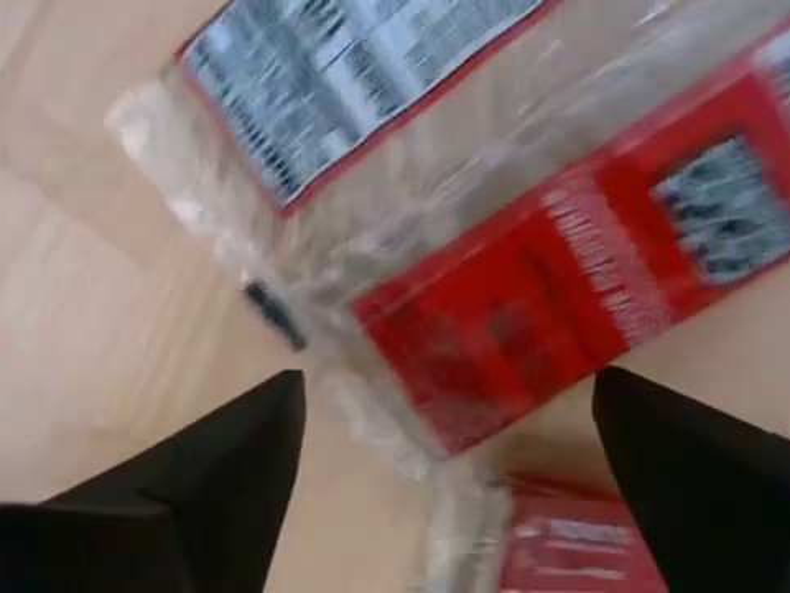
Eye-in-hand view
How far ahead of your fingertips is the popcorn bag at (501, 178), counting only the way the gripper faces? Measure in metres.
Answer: About 0.018 m.
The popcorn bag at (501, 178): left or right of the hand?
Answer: Right.
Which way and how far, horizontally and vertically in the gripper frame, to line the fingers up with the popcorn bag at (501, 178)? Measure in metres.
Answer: Right: 0.012 m and up: 0.041 m.
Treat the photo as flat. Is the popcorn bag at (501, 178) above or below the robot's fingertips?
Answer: Above.
